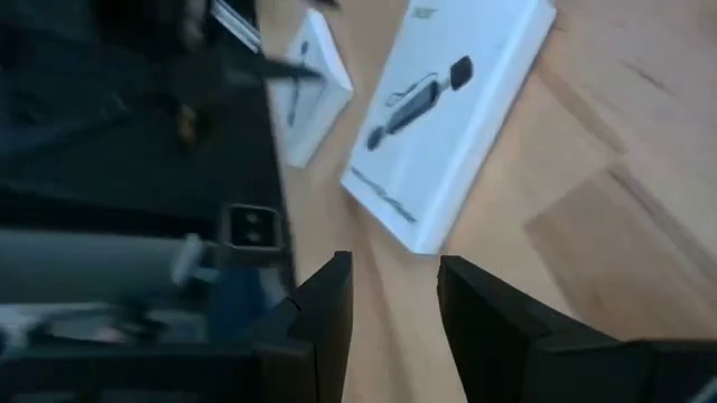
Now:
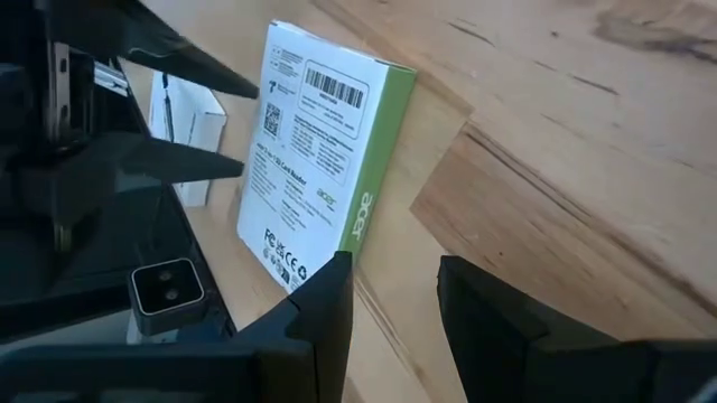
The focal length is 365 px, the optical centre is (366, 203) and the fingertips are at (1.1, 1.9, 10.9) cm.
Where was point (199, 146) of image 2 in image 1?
[314, 124]
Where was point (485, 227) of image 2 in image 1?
[603, 263]
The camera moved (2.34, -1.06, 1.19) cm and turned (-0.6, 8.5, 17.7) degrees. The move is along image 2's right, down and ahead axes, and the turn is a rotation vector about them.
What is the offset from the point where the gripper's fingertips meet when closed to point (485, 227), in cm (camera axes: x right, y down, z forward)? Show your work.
Match in image 1: (603, 263)
Lens distortion: small
With the camera's turn undone = (603, 263) rotated by (0.6, -8.5, -17.7) degrees = (539, 194)
Shift in x = 539 − 485 = 54 px
Pixels from centre = 539 − 366 = 173 px
Depth = (focal length × move right − pixels from centre × move ahead) ÷ shift = (365 × 2.34 − 173 × 1.19) ÷ 54 = (854.1 − 205.87) ÷ 54 = 648.23 ÷ 54 = 12.0 cm
Right of the camera = (x − centre x) × depth ÷ focal length = (485 − 366) × 12.0 ÷ 365 = 3.9 cm
Down from the camera = (y − centre y) × depth ÷ focal length = (227 − 203) × 12.0 ÷ 365 = 0.8 cm
Offset = (right, down, depth) − fingertips = (3.9, 0.8, 12.0) − (1.1, 1.9, 10.9) = (2.8, -1.1, 1.1) cm
Is that point where the fingertips would close? maybe
